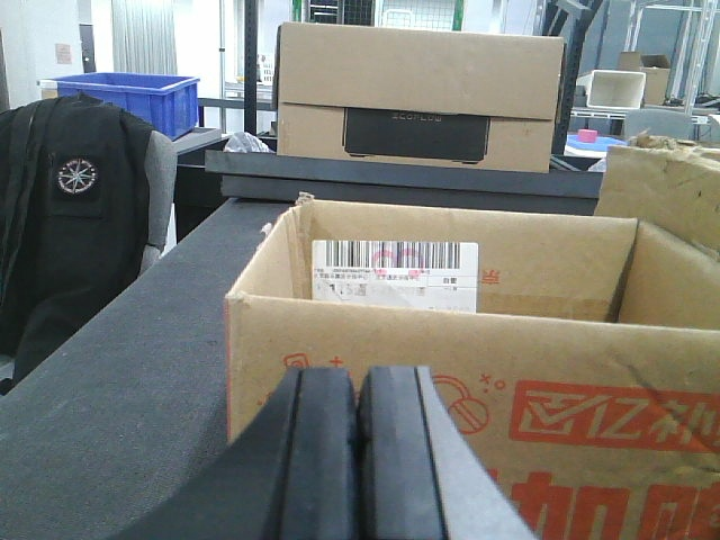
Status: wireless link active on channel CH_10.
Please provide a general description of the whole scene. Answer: A cardboard carton with red printing rests on a dark surface directly in front of a dark gripper. A black backpack with a compass-like emblem is on the left, and a blue plastic bin and another cardboard box are visible farther back. The setting resembles an indoor workspace.
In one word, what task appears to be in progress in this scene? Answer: Unpacking
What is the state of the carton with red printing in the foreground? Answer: The carton is open at the top.
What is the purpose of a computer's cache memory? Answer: Fast storage of frequently used data
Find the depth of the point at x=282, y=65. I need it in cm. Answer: 93.4
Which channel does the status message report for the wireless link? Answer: The wireless link is reported as active on channel CH_10.
